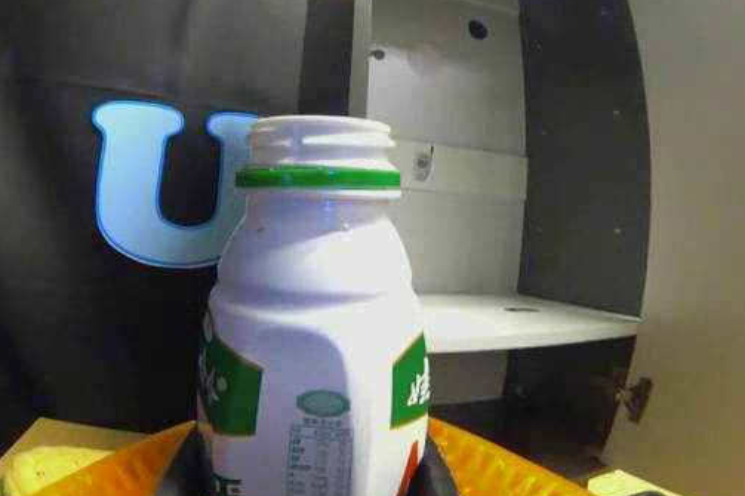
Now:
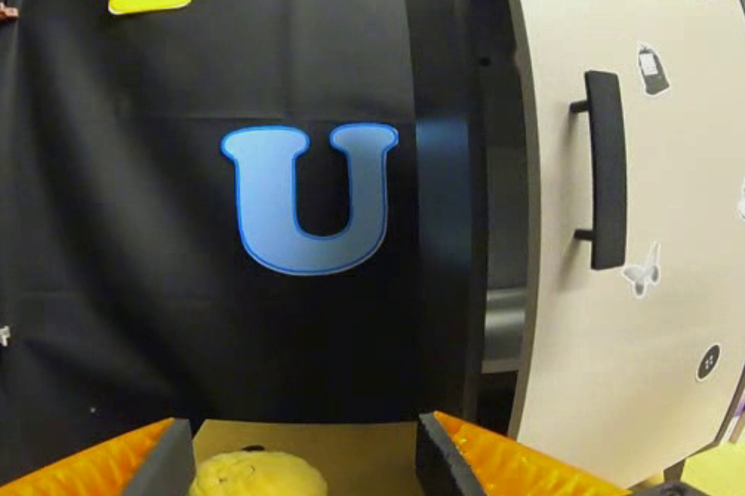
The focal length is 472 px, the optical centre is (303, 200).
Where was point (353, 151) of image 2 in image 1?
[228, 140]
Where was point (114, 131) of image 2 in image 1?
out of view
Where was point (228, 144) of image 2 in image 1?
[100, 115]
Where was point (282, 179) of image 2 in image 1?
[149, 160]
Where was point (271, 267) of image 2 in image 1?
[126, 253]
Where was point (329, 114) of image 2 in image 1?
[210, 100]
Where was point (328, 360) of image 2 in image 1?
[172, 364]
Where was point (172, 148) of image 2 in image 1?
[42, 112]
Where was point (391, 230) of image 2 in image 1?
hidden
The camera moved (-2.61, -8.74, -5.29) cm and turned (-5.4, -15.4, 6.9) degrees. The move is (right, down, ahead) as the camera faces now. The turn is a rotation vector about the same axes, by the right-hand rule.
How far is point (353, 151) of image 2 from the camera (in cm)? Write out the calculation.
In image 1: (228, 140)
Lens distortion: too large to triangulate
Depth by eye: about 82.2 cm
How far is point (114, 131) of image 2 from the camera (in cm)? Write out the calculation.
In image 1: out of view, so can't triangulate
Depth by eye: about 81.0 cm
